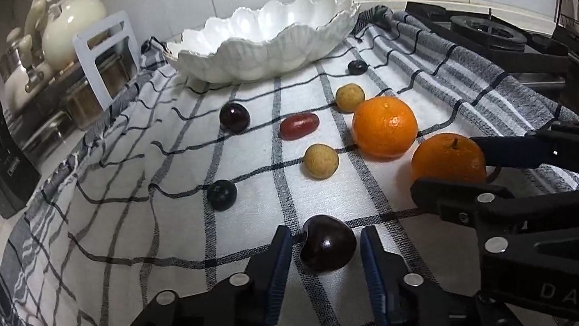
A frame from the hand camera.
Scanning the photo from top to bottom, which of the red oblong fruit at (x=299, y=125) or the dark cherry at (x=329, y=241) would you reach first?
The red oblong fruit
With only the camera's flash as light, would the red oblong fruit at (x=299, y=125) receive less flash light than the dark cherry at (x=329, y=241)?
Yes
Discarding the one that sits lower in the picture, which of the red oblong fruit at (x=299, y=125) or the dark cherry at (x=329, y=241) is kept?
The red oblong fruit
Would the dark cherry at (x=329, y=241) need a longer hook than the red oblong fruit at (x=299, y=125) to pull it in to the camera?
No
